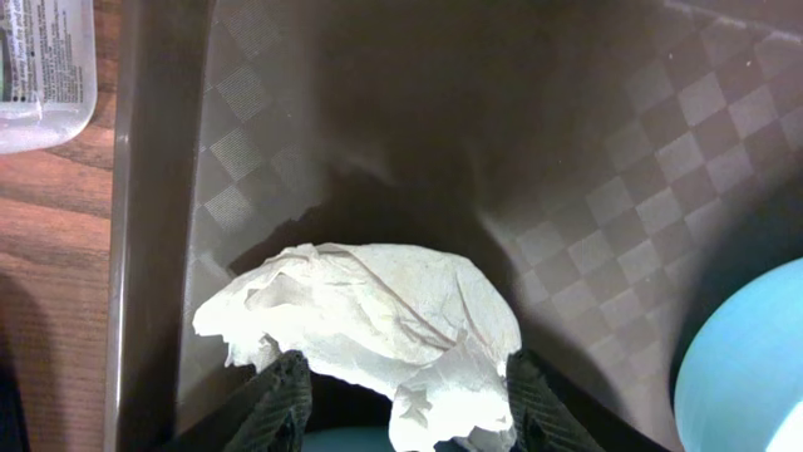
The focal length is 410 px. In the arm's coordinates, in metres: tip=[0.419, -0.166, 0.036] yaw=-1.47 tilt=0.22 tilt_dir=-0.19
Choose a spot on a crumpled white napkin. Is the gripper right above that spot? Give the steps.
Crumpled white napkin: at (375, 313)
Where the gripper would land: (399, 366)
Offset right in the image: about -0.005 m
Offset up in the image: about 0.011 m
Image right, in the arm's axes = (cos(yaw), sin(yaw)) = (cos(-1.47), sin(-1.47)) = (0.101, -0.995)
Image up, in the arm's axes = (-sin(yaw), cos(yaw)) = (0.995, 0.101)
Move = offset right * image right + offset up * image up = -0.005 * (0.101, -0.995) + 0.011 * (0.995, 0.101) = (0.010, 0.006) m
New position = tip + move = (0.419, -0.166) + (0.010, 0.006) = (0.429, -0.160) m
Distance to move = sqrt(0.010^2 + 0.006^2) = 0.012 m
Lined up (within 0.02 m)? 0.012 < 0.02, so yes
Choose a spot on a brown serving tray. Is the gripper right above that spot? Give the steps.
Brown serving tray: at (590, 138)
Where the gripper would land: (399, 366)
Offset right in the image: about 0.061 m
Offset up in the image: about 0.053 m
Image right, in the arm's axes = (cos(yaw), sin(yaw)) = (cos(-1.47), sin(-1.47)) = (0.101, -0.995)
Image up, in the arm's axes = (-sin(yaw), cos(yaw)) = (0.995, 0.101)
Move = offset right * image right + offset up * image up = 0.061 * (0.101, -0.995) + 0.053 * (0.995, 0.101) = (0.059, -0.055) m
New position = tip + move = (0.419, -0.166) + (0.059, -0.055) = (0.478, -0.221) m
Distance to move = sqrt(0.059^2 + (-0.055)^2) = 0.081 m
Lined up (within 0.02 m)? 0.081 >= 0.02, so no
